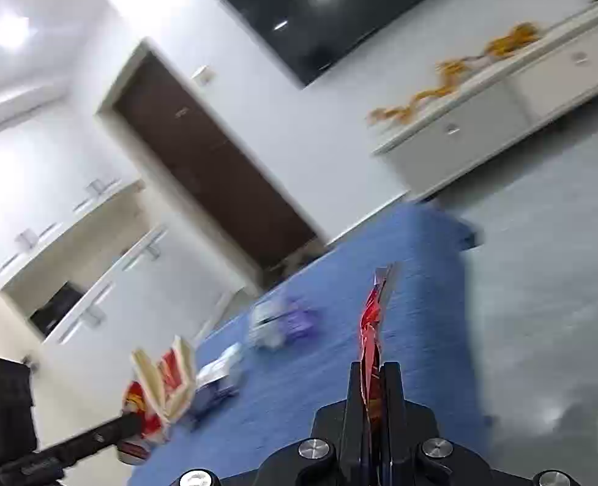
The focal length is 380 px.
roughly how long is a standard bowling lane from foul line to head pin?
About 18 m (60 ft)
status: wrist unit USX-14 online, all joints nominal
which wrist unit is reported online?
The wrist unit reported online is USX-14.
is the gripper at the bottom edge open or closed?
Closed on a red item
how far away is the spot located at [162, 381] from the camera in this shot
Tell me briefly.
About 243 millimetres.
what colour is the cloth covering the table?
Blue
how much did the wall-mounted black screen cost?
Can't tell the price of the screen from a photo.
